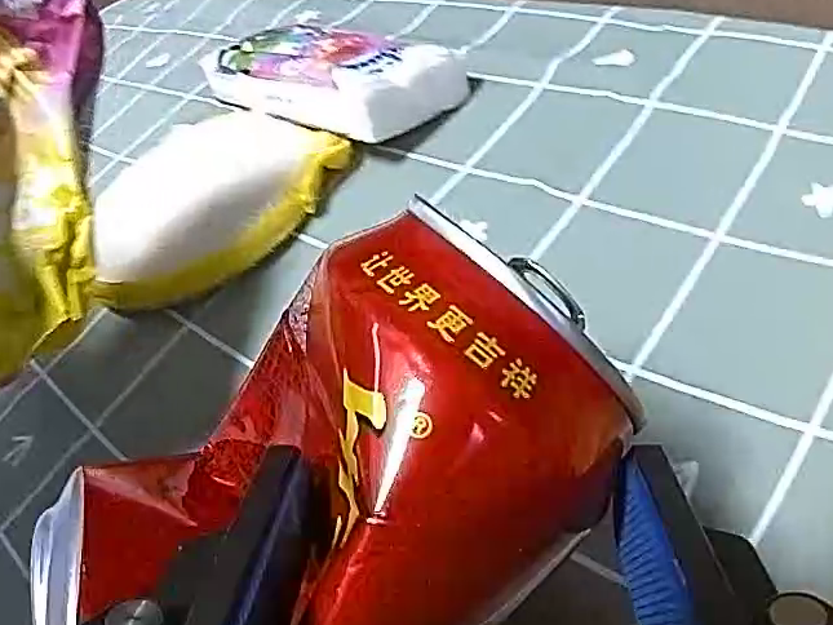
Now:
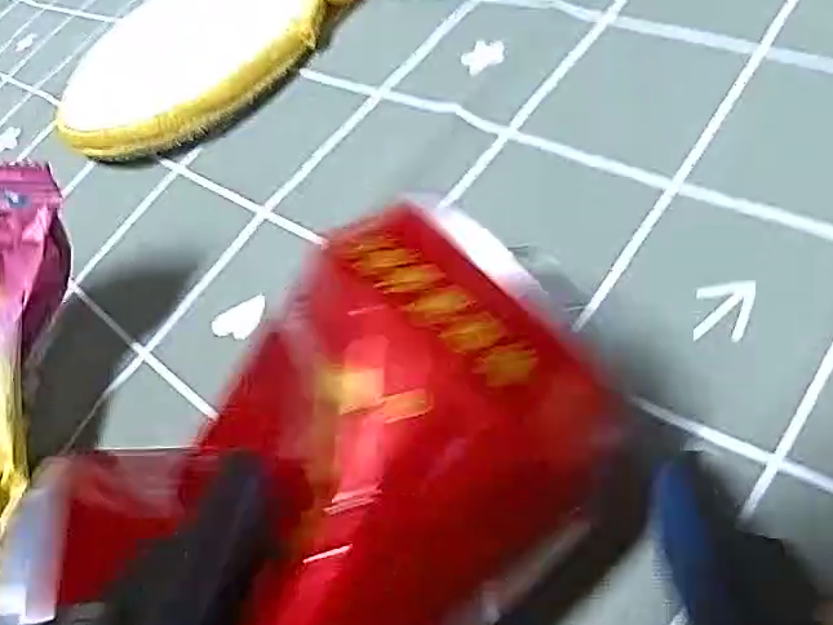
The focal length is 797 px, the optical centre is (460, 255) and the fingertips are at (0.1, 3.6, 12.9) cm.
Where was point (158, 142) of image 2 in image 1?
[168, 296]
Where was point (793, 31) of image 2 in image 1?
[749, 215]
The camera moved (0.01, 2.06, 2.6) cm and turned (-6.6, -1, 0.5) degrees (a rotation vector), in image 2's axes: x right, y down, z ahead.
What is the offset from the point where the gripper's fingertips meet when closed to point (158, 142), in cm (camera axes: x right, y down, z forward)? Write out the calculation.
Same point in image 1: (168, 296)
Lens distortion: too large to triangulate
Depth: about 23.5 cm
Right of the camera: about -9.5 cm
Down from the camera: about -3.5 cm
Offset = (right, down, depth) - fingertips = (-9.5, -3.5, 23.5) - (0.1, 3.6, 12.9) = (-9.6, -7.1, 10.6) cm
Between the fingers? no
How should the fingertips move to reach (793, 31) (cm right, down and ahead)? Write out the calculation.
Same point in image 1: (749, 215)
Lens distortion: too large to triangulate
Depth: about 18.5 cm
Right of the camera: about 8.5 cm
Down from the camera: about -5.7 cm
Offset = (right, down, depth) - fingertips = (8.5, -5.7, 18.5) - (0.1, 3.6, 12.9) = (8.4, -9.3, 5.6) cm
Between the fingers? no
